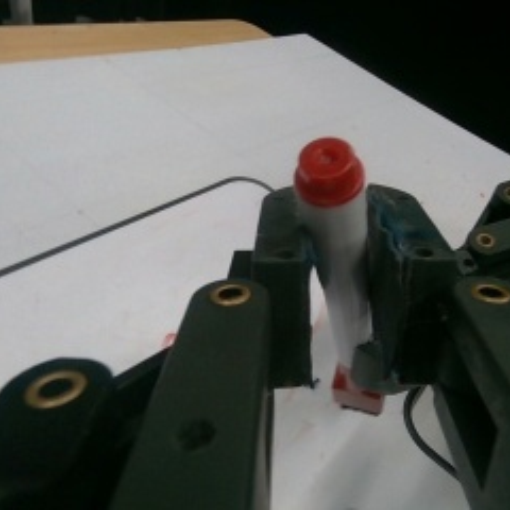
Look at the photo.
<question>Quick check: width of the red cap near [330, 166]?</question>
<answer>about 1.2 cm</answer>
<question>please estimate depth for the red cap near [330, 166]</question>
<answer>about 8.5 cm</answer>
